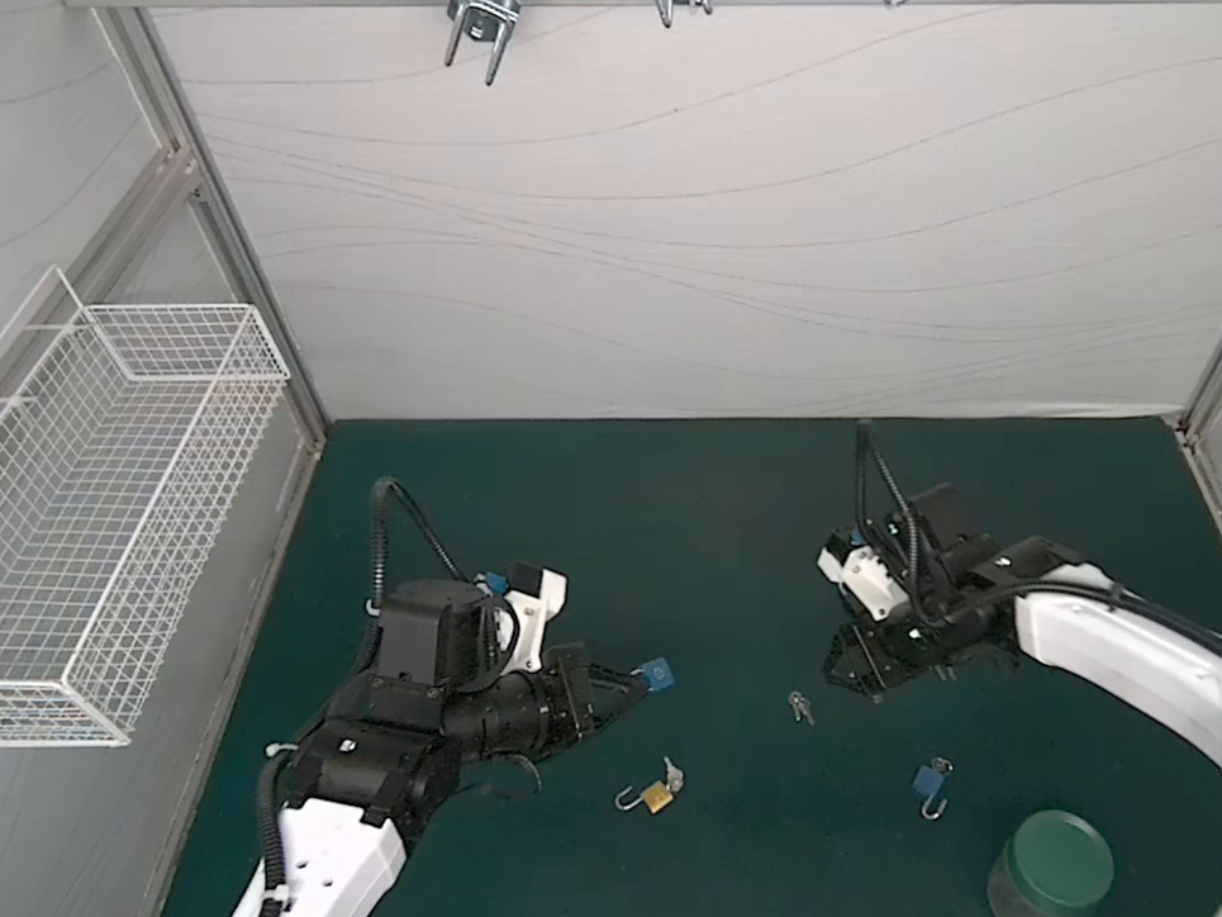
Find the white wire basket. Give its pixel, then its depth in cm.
(27, 578), 69.2 cm
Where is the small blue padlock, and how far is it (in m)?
(930, 779), 0.917 m
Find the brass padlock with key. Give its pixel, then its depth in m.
(657, 798), 0.902 m
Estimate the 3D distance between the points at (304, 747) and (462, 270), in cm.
67.1
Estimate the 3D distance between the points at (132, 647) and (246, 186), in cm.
60.1
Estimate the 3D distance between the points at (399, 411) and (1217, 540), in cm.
106.5
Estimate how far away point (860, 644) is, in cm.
79.9
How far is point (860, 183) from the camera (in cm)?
100.1
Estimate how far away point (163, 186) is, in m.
0.896
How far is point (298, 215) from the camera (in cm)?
102.2
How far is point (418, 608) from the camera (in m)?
0.584
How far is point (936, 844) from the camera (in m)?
0.885
